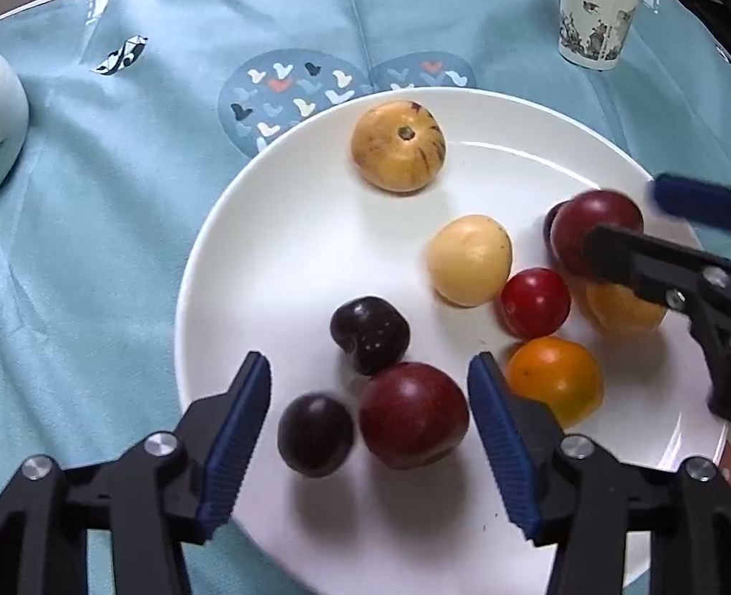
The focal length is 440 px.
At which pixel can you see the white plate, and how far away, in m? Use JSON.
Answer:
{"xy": [294, 250], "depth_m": 0.199}

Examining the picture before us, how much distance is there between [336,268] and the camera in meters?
0.202

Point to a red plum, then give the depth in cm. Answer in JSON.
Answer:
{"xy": [413, 415], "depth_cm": 14.0}

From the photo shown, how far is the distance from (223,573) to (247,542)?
18mm

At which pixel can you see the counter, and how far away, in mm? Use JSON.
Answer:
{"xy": [78, 192], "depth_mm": 214}

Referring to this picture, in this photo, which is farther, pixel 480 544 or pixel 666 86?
pixel 666 86

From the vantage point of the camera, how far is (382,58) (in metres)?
0.267

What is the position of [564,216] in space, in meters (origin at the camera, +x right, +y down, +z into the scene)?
(0.081, -0.032, 0.166)

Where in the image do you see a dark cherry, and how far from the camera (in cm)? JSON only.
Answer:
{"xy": [314, 432], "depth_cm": 12.8}

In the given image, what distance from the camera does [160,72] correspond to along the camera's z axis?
252mm

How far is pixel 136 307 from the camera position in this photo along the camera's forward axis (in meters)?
0.191

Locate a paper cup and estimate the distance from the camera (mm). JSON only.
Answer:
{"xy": [597, 8], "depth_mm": 233}

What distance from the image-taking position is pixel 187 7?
286 millimetres

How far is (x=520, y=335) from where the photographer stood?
180 millimetres

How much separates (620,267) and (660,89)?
0.883 ft

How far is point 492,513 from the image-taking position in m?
0.160

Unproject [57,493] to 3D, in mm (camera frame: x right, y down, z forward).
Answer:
(-57, 39, 63)

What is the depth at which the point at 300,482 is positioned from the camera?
0.158 metres

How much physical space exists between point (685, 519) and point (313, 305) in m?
0.163

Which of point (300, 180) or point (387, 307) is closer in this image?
point (387, 307)

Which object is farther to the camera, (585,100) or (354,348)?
(585,100)

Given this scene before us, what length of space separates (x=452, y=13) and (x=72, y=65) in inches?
12.20
